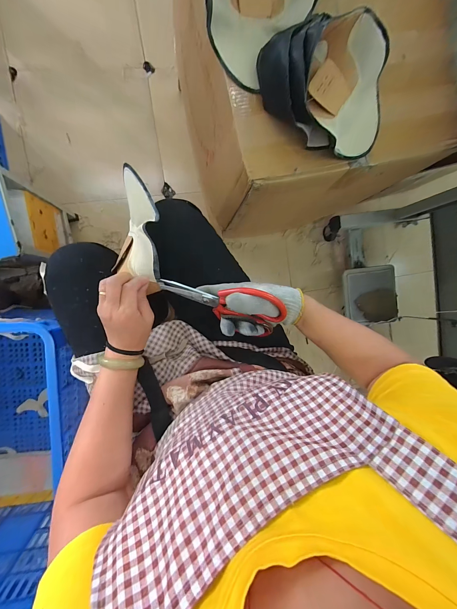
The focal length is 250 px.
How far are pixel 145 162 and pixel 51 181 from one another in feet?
1.194

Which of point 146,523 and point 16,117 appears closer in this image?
point 146,523

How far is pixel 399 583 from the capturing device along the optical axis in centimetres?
13.3

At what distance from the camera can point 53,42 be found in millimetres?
929

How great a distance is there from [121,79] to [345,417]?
1347 millimetres

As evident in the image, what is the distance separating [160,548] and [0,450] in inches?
33.62

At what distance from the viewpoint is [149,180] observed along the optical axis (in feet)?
3.351

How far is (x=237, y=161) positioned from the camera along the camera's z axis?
487mm

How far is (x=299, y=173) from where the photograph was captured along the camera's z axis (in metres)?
0.480

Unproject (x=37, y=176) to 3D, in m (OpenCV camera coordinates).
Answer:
(-0.731, -0.491, 0.947)

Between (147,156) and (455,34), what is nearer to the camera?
(455,34)

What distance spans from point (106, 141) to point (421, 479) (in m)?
1.280

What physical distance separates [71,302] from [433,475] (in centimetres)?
46.9

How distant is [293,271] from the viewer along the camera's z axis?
1138 mm

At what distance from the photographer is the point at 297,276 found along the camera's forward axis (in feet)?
3.761

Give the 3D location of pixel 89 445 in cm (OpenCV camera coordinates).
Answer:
(-18.3, 18.6, 32.5)

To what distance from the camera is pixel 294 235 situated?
1117 millimetres

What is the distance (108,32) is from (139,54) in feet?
0.438

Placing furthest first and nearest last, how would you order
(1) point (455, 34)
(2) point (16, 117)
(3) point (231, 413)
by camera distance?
(2) point (16, 117) > (1) point (455, 34) > (3) point (231, 413)

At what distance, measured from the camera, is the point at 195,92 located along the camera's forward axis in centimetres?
64.3

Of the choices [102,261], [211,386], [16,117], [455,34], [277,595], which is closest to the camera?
[277,595]

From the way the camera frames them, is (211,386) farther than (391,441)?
Yes

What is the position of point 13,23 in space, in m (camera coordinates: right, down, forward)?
(-0.782, -1.025, 0.900)
